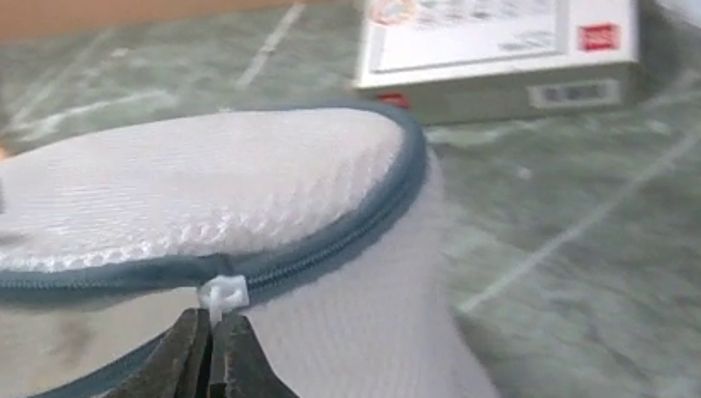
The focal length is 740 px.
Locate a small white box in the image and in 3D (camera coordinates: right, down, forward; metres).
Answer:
(498, 38), at (0.060, -0.066, 0.322)

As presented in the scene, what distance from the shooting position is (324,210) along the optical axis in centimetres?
16.8

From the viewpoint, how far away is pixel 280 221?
0.529 feet

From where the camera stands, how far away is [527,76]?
0.314 metres

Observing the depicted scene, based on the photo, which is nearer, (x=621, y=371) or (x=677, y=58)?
(x=621, y=371)

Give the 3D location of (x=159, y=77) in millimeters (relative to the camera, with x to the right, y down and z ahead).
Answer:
(-114, -72, 430)

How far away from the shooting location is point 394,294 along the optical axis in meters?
0.186

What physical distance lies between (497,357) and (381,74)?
129mm

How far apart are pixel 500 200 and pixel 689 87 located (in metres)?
0.087

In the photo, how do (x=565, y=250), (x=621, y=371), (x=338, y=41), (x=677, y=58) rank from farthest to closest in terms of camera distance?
(x=338, y=41), (x=677, y=58), (x=565, y=250), (x=621, y=371)

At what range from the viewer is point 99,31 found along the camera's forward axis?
1.534 feet

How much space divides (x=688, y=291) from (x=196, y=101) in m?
0.258

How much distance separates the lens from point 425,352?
20.0 centimetres

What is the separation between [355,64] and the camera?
386 mm

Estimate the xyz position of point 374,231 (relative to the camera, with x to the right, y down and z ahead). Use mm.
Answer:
(5, 8, 175)

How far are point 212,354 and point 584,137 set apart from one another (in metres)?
0.248

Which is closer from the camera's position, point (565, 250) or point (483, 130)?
point (565, 250)

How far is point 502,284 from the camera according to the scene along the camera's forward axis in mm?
308
